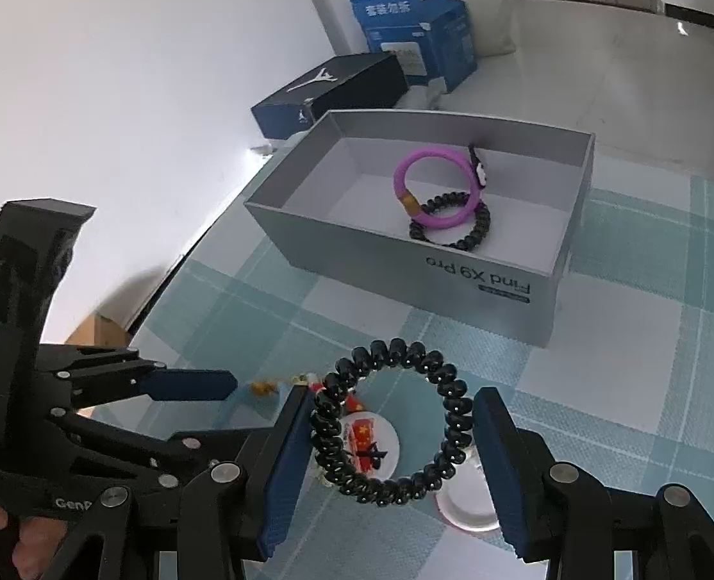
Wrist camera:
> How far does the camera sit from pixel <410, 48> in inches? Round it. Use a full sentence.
The picture puts pixel <410, 48> at a depth of 42 inches.
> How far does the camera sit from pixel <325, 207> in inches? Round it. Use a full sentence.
The picture puts pixel <325, 207> at a depth of 11 inches.
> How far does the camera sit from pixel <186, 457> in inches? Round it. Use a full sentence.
The picture puts pixel <186, 457> at a depth of 5 inches.
